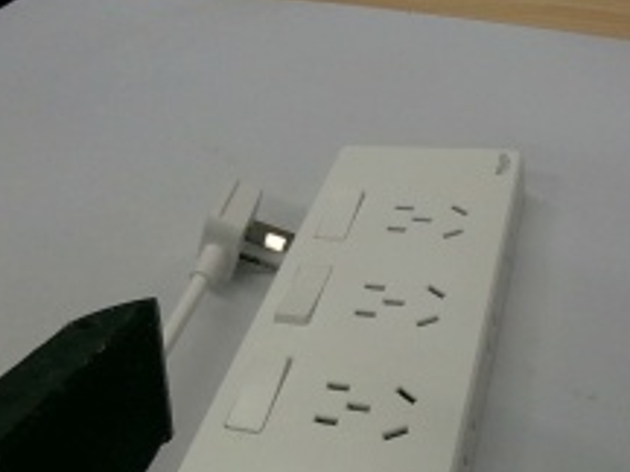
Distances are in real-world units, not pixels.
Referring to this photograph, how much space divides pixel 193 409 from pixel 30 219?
7.10 inches

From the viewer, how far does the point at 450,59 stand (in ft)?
1.279

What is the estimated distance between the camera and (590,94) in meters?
0.331

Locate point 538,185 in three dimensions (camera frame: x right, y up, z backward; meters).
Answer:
(0.105, 0.024, -0.289)

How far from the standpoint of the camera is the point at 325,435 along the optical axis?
19.4 centimetres

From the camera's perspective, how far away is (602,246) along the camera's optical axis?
9.93 inches

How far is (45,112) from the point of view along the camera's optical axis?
18.25 inches

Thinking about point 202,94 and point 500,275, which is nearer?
point 500,275

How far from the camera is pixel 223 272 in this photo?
279 millimetres

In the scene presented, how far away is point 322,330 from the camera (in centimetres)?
22.5

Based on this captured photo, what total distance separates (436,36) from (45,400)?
39.0 cm

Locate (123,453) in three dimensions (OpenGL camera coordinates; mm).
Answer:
(-24, -27, -81)

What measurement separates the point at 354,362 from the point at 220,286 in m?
0.099

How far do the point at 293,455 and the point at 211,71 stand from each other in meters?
0.320

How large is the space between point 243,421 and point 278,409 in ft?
0.038

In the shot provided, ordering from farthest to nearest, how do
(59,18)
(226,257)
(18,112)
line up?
(59,18) → (18,112) → (226,257)

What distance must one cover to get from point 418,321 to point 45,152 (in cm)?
29.9

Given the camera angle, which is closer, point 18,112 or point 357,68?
point 357,68

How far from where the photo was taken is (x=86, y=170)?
39.4 centimetres

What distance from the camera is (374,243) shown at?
0.827 feet

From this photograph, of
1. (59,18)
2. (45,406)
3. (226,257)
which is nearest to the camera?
(45,406)

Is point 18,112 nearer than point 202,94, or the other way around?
point 202,94

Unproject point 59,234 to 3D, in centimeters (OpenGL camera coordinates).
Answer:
(-13.3, 0.0, -35.3)
